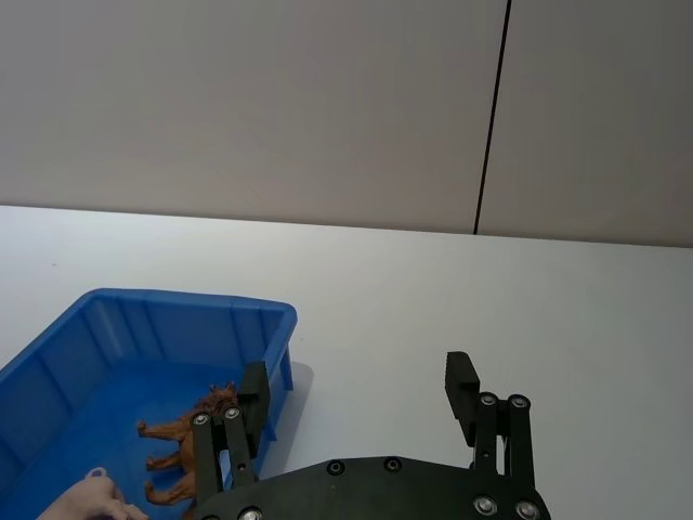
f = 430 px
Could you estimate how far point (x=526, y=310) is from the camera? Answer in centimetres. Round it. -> Roughly 42 centimetres.
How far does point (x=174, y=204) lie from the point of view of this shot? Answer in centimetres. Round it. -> Depth: 60 centimetres.
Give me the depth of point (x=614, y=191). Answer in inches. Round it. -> I'd estimate 19 inches.
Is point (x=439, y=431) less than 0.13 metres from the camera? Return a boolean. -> false
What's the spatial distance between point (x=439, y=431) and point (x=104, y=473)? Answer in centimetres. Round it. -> Roughly 23 centimetres.
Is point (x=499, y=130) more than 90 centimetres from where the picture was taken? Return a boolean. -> false
